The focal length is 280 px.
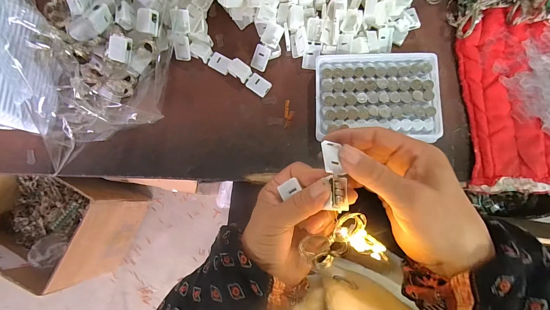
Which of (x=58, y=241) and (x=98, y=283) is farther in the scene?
(x=98, y=283)

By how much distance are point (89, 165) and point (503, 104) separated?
0.48 meters

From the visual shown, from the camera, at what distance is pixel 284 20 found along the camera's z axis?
33.0 cm

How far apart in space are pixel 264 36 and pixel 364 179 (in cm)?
21.7

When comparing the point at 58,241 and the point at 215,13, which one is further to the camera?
the point at 58,241

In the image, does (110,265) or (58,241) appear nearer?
(58,241)

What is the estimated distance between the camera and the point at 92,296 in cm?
103.2

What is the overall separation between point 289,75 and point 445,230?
230mm

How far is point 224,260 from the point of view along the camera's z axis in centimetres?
23.3

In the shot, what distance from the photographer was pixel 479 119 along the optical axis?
303 millimetres

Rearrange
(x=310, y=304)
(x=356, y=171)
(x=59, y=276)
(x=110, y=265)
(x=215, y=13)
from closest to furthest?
(x=356, y=171) < (x=310, y=304) < (x=215, y=13) < (x=59, y=276) < (x=110, y=265)

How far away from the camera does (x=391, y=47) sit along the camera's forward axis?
0.33m

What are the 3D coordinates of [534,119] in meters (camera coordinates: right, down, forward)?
(0.281, -0.039, 0.300)

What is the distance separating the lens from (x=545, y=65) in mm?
304

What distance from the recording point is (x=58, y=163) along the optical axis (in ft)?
1.09

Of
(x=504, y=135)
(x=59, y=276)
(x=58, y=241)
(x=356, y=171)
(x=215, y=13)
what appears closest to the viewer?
(x=356, y=171)

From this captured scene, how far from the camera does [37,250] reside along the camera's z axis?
2.636 ft

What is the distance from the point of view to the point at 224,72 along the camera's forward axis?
0.34 metres

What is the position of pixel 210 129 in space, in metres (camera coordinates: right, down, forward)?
(-0.076, -0.030, 0.331)

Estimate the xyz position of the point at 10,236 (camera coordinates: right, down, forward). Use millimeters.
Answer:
(-875, 271, 920)

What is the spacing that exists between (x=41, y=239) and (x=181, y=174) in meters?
0.81

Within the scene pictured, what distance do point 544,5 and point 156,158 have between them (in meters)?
0.47

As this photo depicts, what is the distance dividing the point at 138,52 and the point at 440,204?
0.33m
